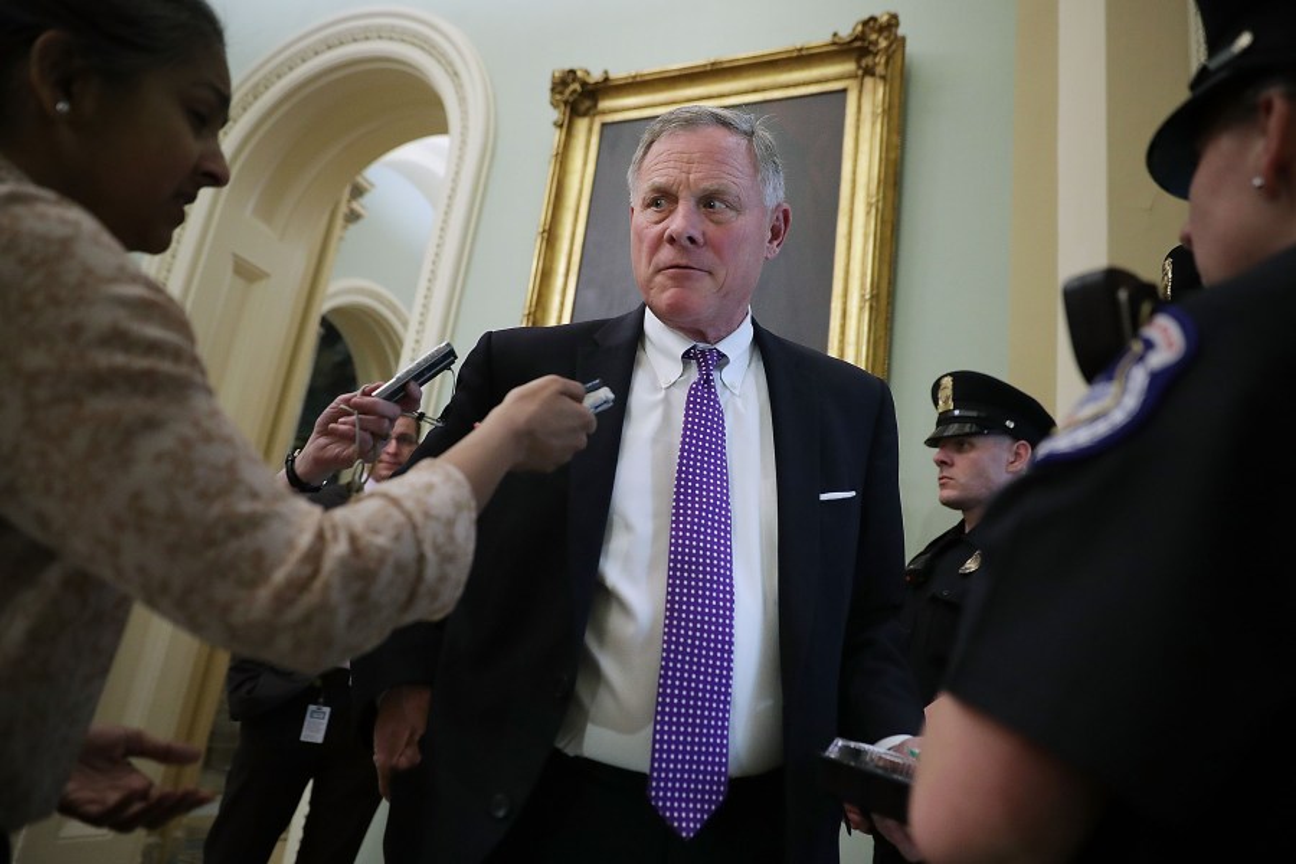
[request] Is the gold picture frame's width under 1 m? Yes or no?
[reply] yes
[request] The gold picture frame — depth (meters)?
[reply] 2.45 m
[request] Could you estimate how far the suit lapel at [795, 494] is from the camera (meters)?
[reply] 1.33 m
